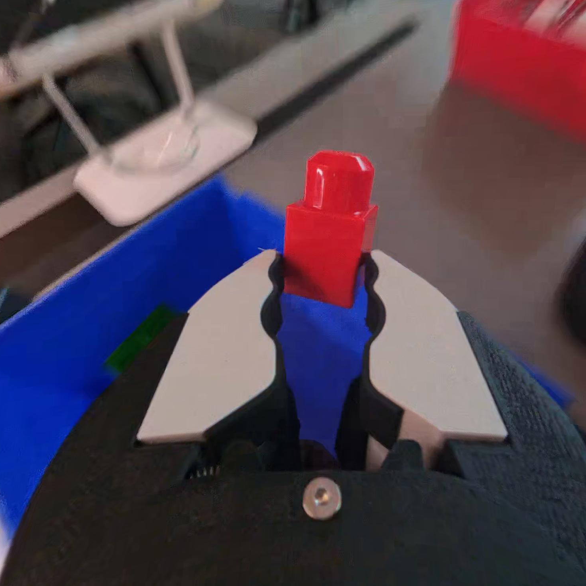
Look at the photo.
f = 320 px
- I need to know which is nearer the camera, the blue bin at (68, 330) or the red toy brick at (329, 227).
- Looking at the blue bin at (68, 330) and the red toy brick at (329, 227), the camera sits closer to the red toy brick.
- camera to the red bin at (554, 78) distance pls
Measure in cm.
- Looking through the camera, the red bin at (554, 78) is about 34 cm away.
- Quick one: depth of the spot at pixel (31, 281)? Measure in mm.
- Relative to the camera, the spot at pixel (31, 281) sits at a depth of 390 mm.
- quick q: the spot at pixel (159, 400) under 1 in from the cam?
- No.
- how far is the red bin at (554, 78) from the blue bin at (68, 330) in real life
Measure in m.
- Going straight from the blue bin at (68, 330) to the red bin at (554, 78) covers 0.56 m.
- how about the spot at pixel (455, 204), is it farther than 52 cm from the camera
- No.
